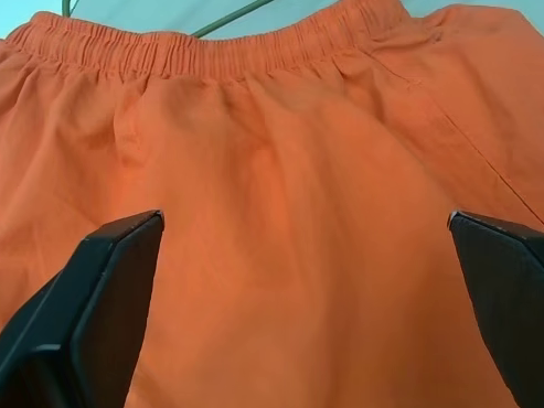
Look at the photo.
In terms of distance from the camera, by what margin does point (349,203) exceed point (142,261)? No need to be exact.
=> Roughly 89 millimetres.
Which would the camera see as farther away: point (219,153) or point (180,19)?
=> Point (180,19).
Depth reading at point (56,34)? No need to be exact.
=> Roughly 248 millimetres.
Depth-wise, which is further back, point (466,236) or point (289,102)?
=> Point (289,102).
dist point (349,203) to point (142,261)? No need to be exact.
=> Roughly 107 millimetres.
